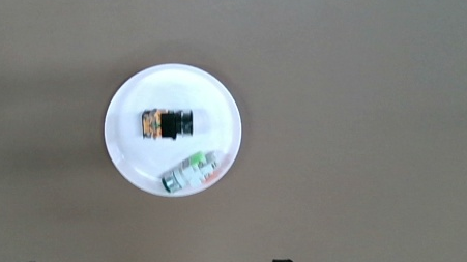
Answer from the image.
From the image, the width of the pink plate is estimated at 18.7 cm.
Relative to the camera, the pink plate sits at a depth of 54.1 cm.
